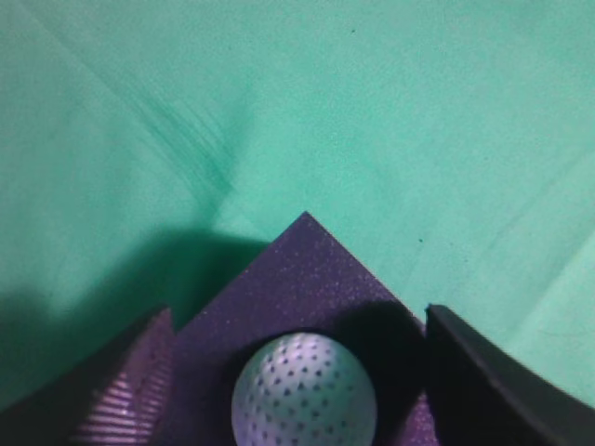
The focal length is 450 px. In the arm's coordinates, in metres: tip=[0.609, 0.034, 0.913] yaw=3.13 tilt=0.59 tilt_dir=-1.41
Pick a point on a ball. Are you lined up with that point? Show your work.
Ball: pixel (305, 390)
Going straight down, the gripper lands at: (301, 298)
Offset right in the image: about 0.002 m
Offset up in the image: about -0.023 m
Image right, in the arm's axes = (cos(yaw), sin(yaw)) = (cos(3.13), sin(3.13)) = (-1.000, 0.012)
Image up, in the arm's axes = (-sin(yaw), cos(yaw)) = (-0.012, -1.000)
Move = offset right * image right + offset up * image up = 0.002 * (-1.000, 0.012) + (-0.023) * (-0.012, -1.000) = (-0.002, 0.023) m
New position = tip + move = (0.609, 0.034) + (-0.002, 0.023) = (0.607, 0.057) m
Distance to move = sqrt((-0.002)^2 + 0.023^2) = 0.023 m
Lined up (within 0.02 m)? 0.023 >= 0.02, so no
